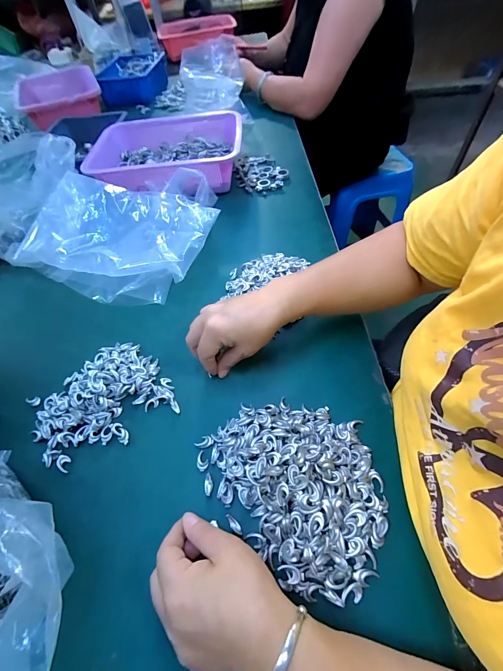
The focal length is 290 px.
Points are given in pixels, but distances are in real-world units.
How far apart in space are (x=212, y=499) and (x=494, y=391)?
0.249 metres

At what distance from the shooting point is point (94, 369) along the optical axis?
36.4cm

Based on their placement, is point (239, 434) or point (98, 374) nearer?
point (239, 434)

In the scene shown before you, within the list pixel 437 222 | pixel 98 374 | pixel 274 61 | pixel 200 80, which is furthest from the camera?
pixel 274 61

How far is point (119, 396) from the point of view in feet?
1.145

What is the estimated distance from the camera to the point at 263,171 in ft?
2.050

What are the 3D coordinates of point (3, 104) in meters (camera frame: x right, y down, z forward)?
(-0.771, -0.717, 0.904)

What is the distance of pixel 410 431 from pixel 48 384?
16.43 inches

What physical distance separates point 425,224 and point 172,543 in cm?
35.3

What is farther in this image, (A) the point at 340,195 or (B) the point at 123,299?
(A) the point at 340,195

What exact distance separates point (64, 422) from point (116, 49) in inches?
52.83

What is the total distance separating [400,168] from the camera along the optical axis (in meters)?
1.022

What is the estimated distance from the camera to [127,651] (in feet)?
0.749

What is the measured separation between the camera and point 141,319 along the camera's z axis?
0.426 meters

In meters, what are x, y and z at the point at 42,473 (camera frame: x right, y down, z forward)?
(-0.223, 0.147, 0.311)

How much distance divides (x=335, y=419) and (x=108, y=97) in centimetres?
119.3

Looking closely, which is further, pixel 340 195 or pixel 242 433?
pixel 340 195

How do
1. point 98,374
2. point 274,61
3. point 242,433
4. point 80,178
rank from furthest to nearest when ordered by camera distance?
point 274,61 > point 80,178 > point 98,374 > point 242,433

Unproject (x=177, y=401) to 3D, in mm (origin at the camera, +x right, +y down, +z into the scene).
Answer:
(-88, 78, 345)

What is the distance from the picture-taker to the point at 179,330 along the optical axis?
1.329 ft

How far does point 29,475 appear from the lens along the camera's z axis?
310 mm

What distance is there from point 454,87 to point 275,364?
2.720m

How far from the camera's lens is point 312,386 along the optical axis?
34.6 cm
